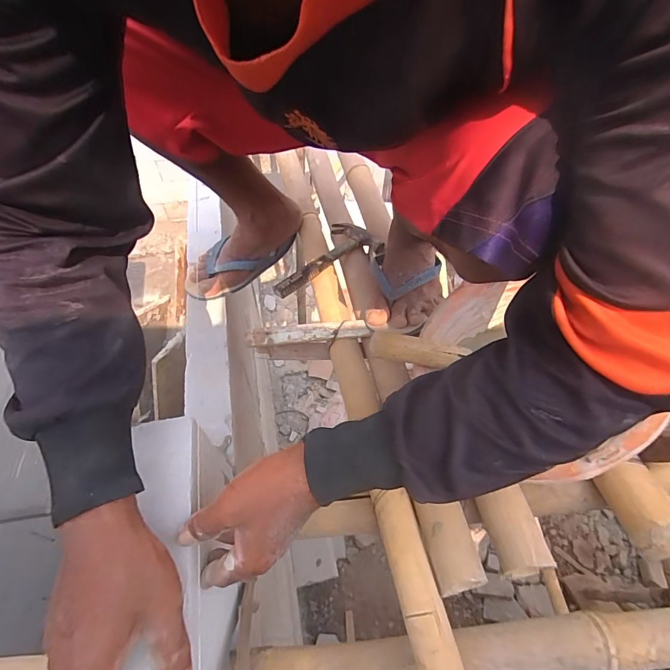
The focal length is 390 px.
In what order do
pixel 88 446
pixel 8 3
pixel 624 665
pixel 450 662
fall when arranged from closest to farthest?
1. pixel 8 3
2. pixel 88 446
3. pixel 450 662
4. pixel 624 665

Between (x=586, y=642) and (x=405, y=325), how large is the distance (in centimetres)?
42.9

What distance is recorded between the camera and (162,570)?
0.280m

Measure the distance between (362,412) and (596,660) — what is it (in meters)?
0.378

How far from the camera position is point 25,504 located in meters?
1.621

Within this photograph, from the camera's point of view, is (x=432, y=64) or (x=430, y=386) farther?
(x=430, y=386)

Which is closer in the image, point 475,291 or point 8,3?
point 8,3

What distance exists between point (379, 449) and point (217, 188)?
0.501 meters

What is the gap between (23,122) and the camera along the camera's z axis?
0.235 meters

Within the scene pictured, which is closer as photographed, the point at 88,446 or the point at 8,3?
the point at 8,3

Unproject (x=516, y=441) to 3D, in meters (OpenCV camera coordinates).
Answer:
(0.115, 0.068, 0.247)

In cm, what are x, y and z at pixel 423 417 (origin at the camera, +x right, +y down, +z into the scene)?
(6.5, 6.0, 28.5)

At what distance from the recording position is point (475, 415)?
0.261m

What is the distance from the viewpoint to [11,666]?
1.311 feet

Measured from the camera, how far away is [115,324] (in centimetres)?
31.3

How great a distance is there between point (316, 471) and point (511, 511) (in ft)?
0.901

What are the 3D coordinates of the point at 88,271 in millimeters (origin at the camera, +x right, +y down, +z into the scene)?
(-190, -49, 300)

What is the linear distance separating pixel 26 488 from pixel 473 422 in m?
2.032

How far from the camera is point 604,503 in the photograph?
0.492m

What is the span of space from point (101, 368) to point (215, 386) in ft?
1.147

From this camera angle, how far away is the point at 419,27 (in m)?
0.185

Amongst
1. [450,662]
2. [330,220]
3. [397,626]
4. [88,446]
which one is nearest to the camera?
[88,446]

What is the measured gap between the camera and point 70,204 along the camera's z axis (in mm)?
273
